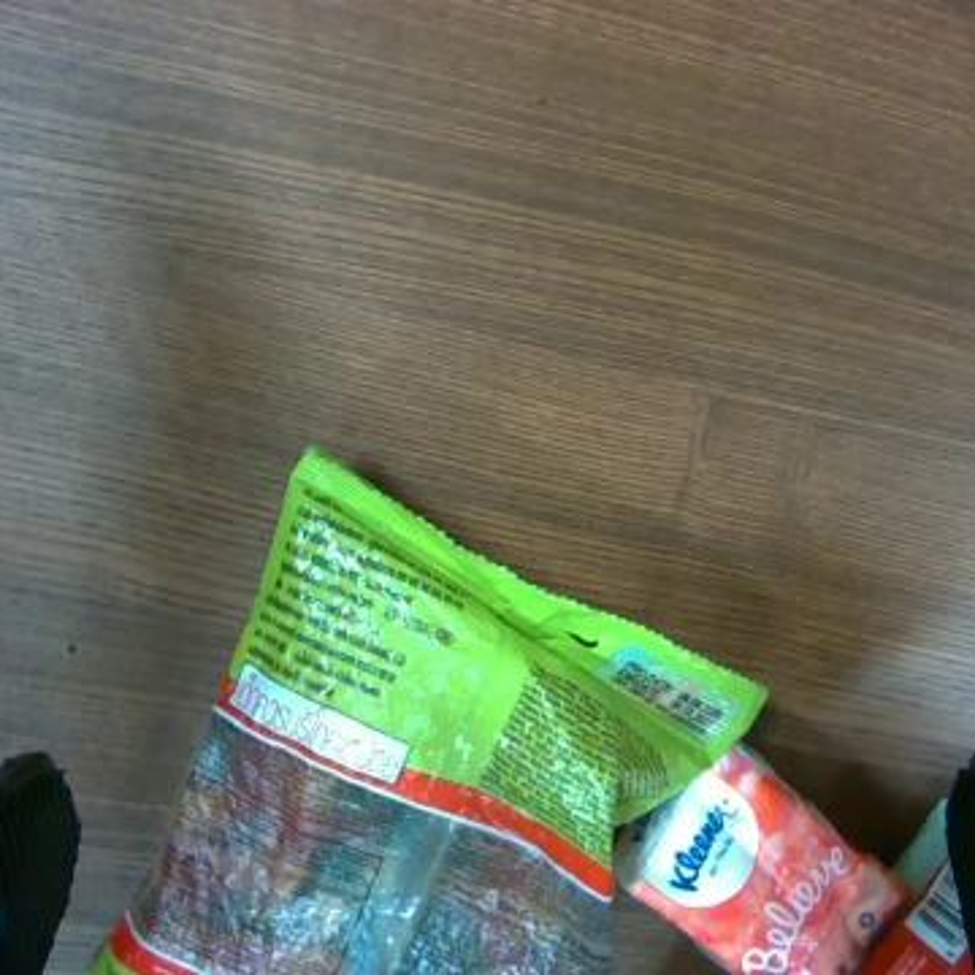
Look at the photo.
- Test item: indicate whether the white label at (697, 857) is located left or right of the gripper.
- Right.
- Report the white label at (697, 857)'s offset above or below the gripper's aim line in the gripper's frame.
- 12.7 centimeters down.
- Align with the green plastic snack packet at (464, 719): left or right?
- Left.
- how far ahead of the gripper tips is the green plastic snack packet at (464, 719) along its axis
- About 10.3 centimeters.
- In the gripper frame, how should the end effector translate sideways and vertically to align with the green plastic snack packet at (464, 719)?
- 1.2 centimeters left and 7.7 centimeters down.
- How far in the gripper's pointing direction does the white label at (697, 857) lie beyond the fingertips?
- About 10.3 centimeters.
